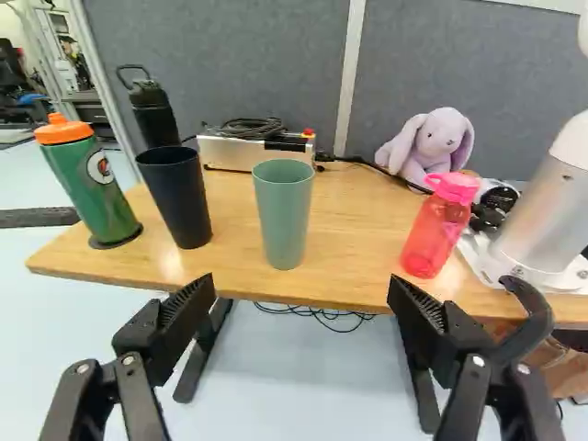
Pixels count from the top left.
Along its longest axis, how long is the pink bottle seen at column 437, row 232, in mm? 174
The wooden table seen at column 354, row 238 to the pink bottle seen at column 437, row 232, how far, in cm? 16.0
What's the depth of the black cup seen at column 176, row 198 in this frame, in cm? 34.0
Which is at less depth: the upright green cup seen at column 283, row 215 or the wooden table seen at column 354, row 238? upright green cup
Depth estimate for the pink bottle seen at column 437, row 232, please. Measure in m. 0.319
